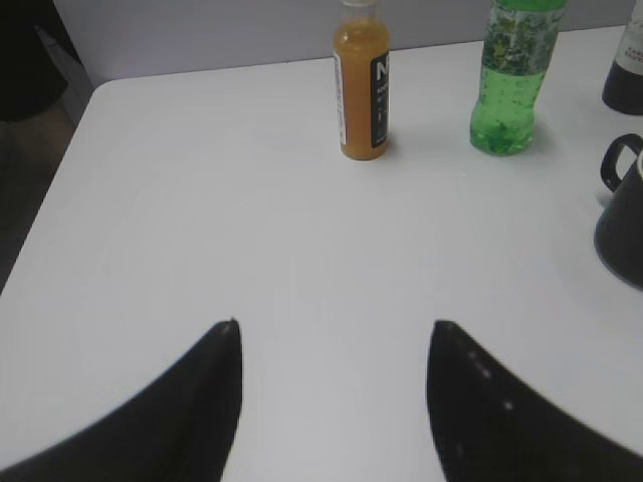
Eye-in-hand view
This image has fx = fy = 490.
After a horizontal flip of the picture, which one should I tell a viewer is the leftmost, the sprite or the mug?
The mug
If this photo were rotated a quarter turn clockwise, which part would the mug end up in, top or bottom?
Bottom
Nudging the sprite sideways with fingers on its right side in the camera's view: away from the gripper or toward the gripper?
Toward the gripper
If this image were a map with north pointing up, which of the juice bottle at (361, 85) or the mug would lie further north?
The juice bottle
Sweeping a ruler's edge bottom-to-top across the picture, which object does it meet first, the juice bottle at (361, 85) or the mug?
The mug
